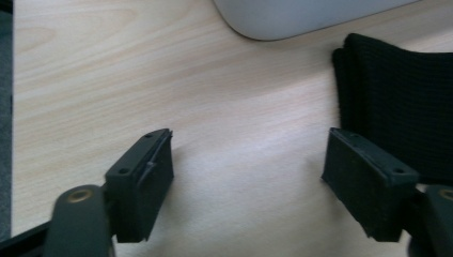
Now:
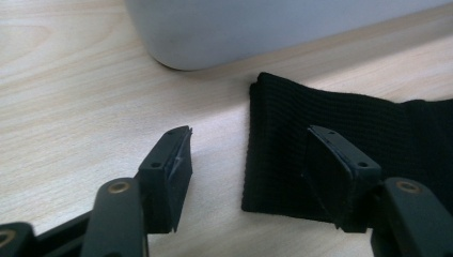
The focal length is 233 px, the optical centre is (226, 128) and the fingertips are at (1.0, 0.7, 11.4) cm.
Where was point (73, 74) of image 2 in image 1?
[159, 47]
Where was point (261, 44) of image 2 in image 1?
[346, 8]
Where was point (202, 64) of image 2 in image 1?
[284, 31]
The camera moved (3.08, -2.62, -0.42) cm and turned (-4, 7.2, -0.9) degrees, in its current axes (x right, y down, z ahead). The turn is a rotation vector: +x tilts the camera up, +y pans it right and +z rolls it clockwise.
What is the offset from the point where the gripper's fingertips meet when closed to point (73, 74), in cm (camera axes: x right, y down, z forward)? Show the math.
Same point in image 1: (159, 47)
Lens distortion: small
With the camera's turn undone = (159, 47) rotated by (4, -7.2, 0.9) degrees = (125, 23)
Shift in x = 125 - 73 = 52 px
Pixels from centre = 125 - 226 = -101 px
Depth = (focal length * move right - pixels from centre * move ahead) / shift = (233 * 3.08 - (-101) * (-0.42)) / 52 = (717.64 - 42.42) / 52 = 675.22 / 52 = 13.0 cm
Right of the camera: about -8.7 cm
Down from the camera: about -3.1 cm
Offset = (right, down, depth) - fingertips = (-8.7, -3.1, 13.0) - (1.0, 0.7, 11.4) = (-9.7, -3.8, 1.6) cm
Would closing now pinch that exact spot? no
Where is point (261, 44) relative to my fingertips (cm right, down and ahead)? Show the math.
Same point in image 1: (346, 8)
Lens distortion: small
With the camera's turn undone = (346, 8) rotated by (4, -7.2, 0.9) degrees = (317, -4)
Shift in x = 317 - 261 = 56 px
Pixels from centre = 317 - 226 = 91 px
Depth = (focal length * move right - pixels from centre * move ahead) / shift = (233 * 3.08 - 91 * (-0.42)) / 56 = (717.64 - (-38.22)) / 56 = 755.86 / 56 = 13.5 cm
Right of the camera = (x - centre x) * depth / focal length = (261 - 226) * 13.5 / 233 = 2.0 cm
Down from the camera = (y - centre y) * depth / focal length = (44 - 128) * 13.5 / 233 = -4.9 cm
Offset = (right, down, depth) - fingertips = (2.0, -4.9, 13.5) - (1.0, 0.7, 11.4) = (1.0, -5.6, 2.1) cm
Would closing now pinch that exact spot? no
